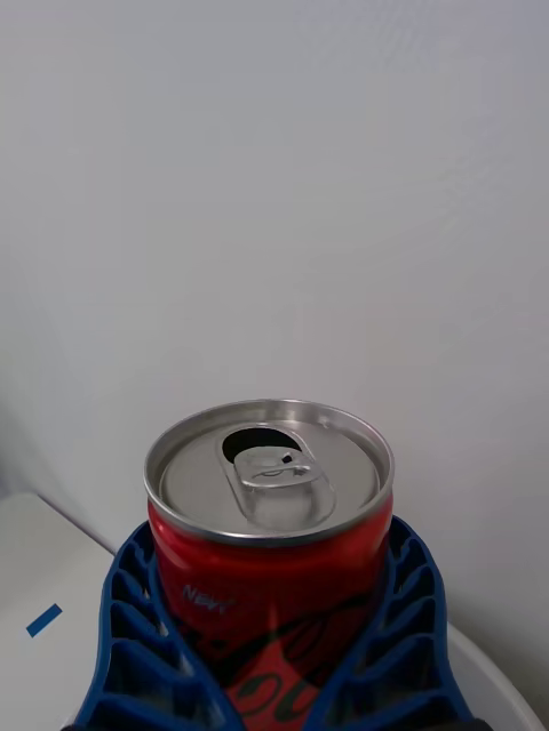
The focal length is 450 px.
From where the picture was taken, the spot at (443, 203) is about 7 inches away.
Relative to the camera, the spot at (524, 176) sits at a depth of 6 inches.
The real-world distance between the spot at (500, 305) and the spot at (530, 562) is approximately 5 inches.
The z-distance from the camera to the spot at (530, 562) is 9 inches.
In camera coordinates, the spot at (500, 305) has a depth of 7 inches.
Going straight from the spot at (524, 176) to the spot at (443, 203) covers 1 inch.
